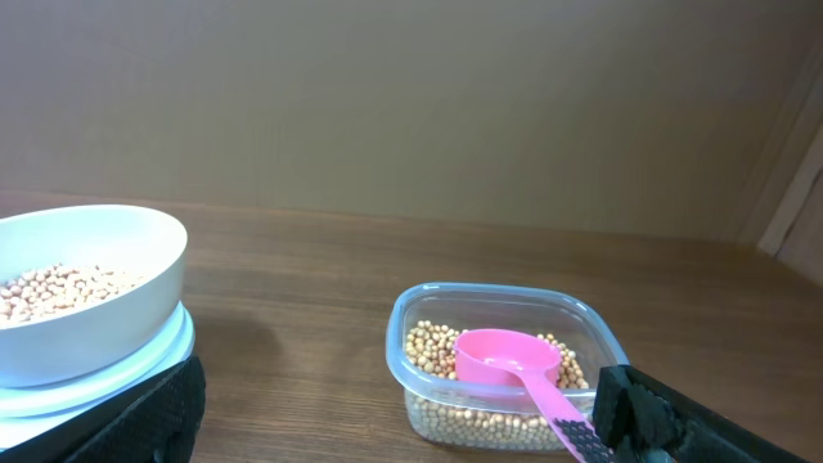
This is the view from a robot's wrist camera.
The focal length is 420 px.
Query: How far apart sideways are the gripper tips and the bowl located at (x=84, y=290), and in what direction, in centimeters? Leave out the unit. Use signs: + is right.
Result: -25.5
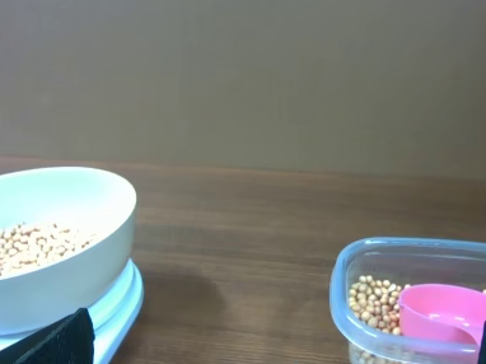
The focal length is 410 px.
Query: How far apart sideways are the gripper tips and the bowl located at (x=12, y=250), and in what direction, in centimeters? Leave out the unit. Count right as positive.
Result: -23.7
